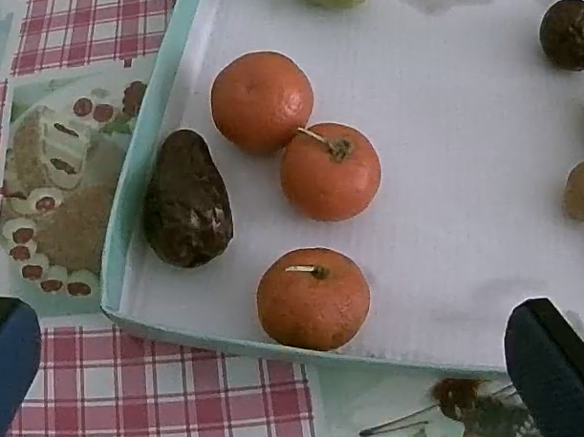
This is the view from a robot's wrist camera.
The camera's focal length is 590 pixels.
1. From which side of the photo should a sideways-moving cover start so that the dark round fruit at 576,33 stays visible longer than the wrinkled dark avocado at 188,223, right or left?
left
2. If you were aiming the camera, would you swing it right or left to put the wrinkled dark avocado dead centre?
left
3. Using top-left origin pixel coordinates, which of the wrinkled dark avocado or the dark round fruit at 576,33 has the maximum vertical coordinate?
the wrinkled dark avocado
